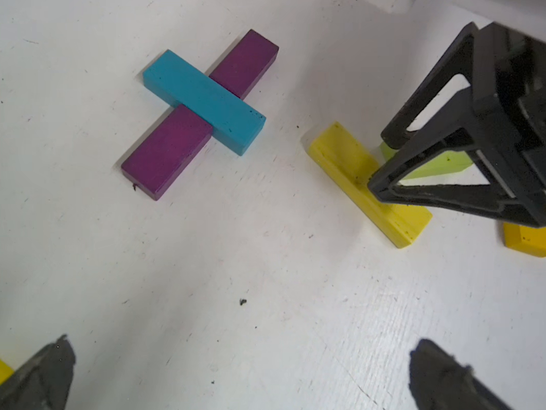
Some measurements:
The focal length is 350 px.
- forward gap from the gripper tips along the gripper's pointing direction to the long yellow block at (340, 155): 15.7 centimeters.
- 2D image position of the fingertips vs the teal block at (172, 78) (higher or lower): Lower.
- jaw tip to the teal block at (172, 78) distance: 19.4 centimeters.
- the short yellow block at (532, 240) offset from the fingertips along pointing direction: 12.7 centimeters.
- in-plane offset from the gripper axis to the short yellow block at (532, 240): Right by 20.1 centimeters; down by 6.4 centimeters.
